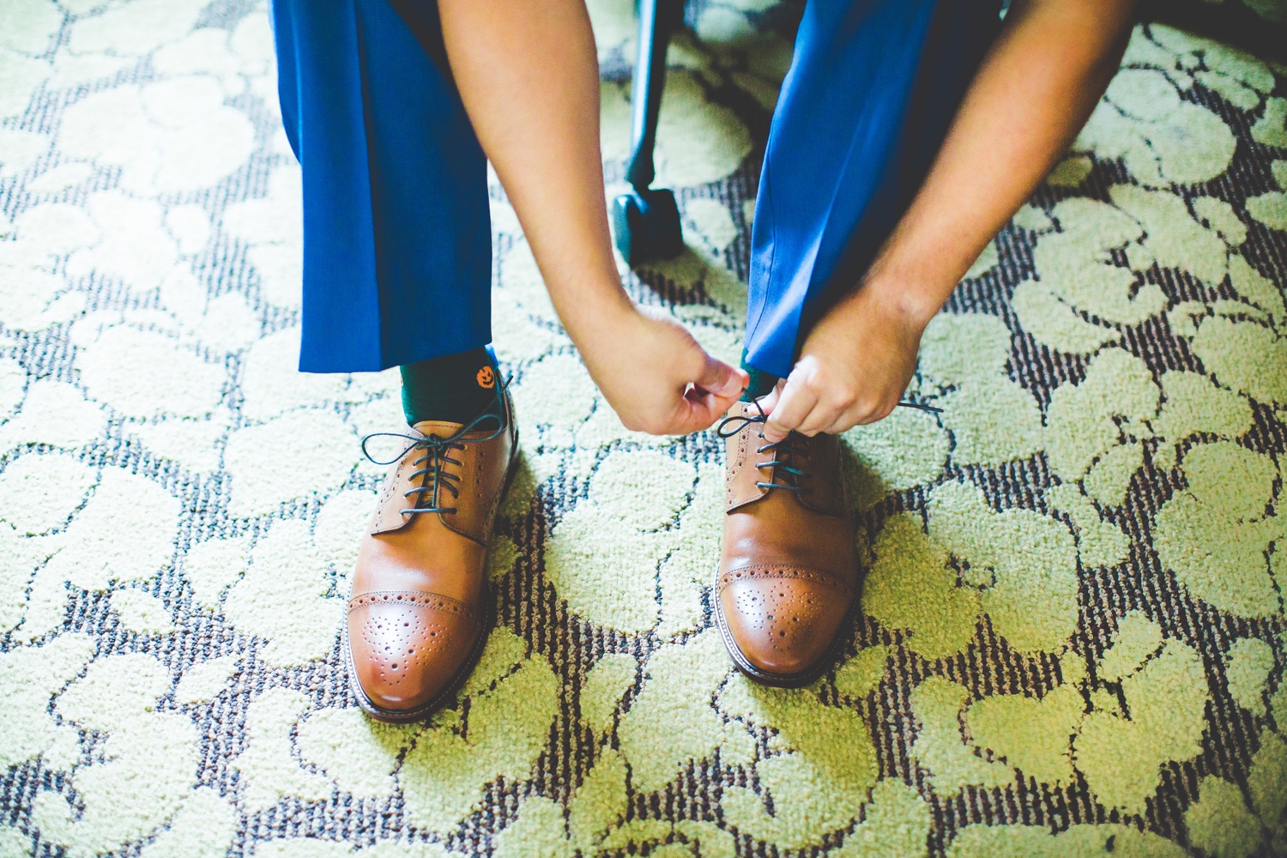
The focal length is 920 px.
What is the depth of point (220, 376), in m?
0.80
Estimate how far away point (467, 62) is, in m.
0.55
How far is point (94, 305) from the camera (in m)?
0.83
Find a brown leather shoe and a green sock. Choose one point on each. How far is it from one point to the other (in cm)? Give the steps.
Brown leather shoe: pixel (427, 566), depth ≈ 66.2 cm
Green sock: pixel (452, 388), depth ≈ 69.2 cm
Gap in the image plane ≈ 13.0 cm
Depth gap = 69.2 − 66.2 = 3.0 cm
Total distance = √(gap in the image plane² + depth gap²) = √(13.0² + 3.0²) = 13.3 cm
